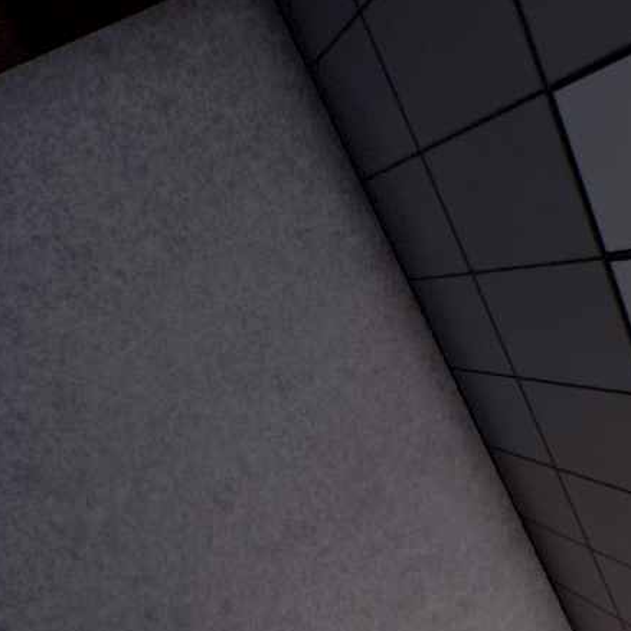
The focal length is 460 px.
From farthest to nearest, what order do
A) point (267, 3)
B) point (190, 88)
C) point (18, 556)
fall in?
point (267, 3)
point (190, 88)
point (18, 556)

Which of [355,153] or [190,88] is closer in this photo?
[190,88]

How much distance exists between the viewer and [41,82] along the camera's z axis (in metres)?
1.60

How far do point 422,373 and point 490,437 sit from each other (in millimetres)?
509

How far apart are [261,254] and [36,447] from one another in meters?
1.16

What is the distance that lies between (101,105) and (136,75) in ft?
0.58

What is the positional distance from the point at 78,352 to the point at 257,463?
874mm

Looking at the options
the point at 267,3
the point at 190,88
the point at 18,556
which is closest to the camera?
the point at 18,556

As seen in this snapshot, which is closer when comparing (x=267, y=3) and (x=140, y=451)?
(x=140, y=451)

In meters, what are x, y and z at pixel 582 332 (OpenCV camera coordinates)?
(0.89, 0.07, 1.68)

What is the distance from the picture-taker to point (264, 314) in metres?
1.97

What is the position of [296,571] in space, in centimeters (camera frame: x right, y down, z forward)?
(-9, 119, 203)

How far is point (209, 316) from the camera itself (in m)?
1.86

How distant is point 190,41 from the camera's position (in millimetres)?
1839

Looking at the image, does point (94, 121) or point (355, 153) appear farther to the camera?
point (355, 153)

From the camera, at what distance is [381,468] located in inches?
88.0

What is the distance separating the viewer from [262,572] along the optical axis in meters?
1.96

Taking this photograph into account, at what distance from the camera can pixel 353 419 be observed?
7.10ft

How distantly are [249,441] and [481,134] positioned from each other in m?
1.40

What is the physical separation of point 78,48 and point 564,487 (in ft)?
8.81

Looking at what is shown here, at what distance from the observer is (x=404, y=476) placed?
7.54 ft

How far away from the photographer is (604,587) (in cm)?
236

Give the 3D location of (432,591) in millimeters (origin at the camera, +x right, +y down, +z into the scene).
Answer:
(614, 1462, 2386)
